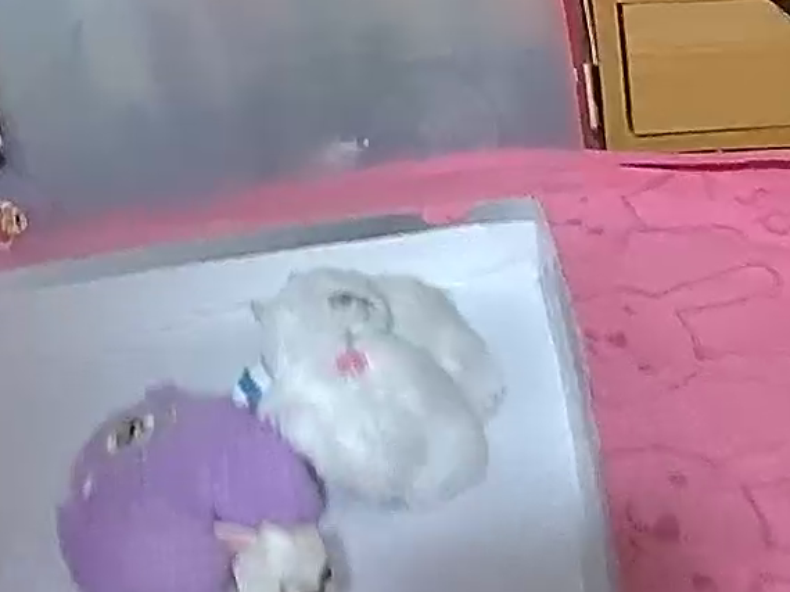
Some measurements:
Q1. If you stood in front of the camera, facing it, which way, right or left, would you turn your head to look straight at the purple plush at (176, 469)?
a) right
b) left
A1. a)

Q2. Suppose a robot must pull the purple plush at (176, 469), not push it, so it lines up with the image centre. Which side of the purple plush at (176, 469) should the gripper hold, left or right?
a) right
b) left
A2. a)

